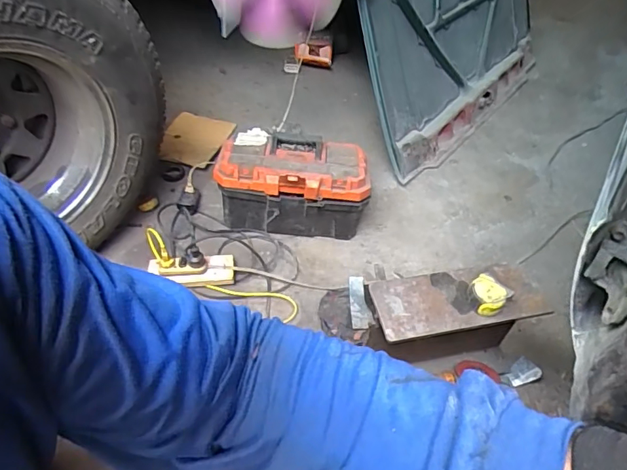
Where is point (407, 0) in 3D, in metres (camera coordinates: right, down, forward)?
(0.295, -0.735, 1.511)

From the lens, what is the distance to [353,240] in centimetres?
135.9

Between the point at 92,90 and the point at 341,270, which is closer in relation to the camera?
the point at 92,90

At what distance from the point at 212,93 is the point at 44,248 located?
5.355 feet

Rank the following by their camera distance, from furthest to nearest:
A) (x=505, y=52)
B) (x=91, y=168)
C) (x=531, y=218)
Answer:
(x=505, y=52)
(x=531, y=218)
(x=91, y=168)

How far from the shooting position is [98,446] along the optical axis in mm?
344

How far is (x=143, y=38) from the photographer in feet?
3.29

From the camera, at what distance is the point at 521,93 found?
219.4cm

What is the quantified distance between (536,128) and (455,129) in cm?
43.2

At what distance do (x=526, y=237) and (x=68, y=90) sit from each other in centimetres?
125.6

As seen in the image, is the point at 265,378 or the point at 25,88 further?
the point at 25,88

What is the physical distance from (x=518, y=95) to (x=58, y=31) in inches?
75.14

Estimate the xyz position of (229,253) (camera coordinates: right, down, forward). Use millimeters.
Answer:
(-214, 48, 1237)

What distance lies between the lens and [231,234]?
127.5 centimetres

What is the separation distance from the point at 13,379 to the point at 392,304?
2.339 feet

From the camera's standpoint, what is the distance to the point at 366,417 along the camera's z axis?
0.952 feet

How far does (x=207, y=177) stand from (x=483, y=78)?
1.17m

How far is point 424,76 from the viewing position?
5.414 ft

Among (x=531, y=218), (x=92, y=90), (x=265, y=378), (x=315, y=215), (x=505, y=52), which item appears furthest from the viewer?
(x=505, y=52)

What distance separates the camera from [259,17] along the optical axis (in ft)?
4.06

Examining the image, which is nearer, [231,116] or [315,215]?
[315,215]

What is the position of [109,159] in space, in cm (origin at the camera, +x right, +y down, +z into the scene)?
(-45.4, -16.9, 108.2)

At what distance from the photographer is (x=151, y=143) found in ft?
3.78
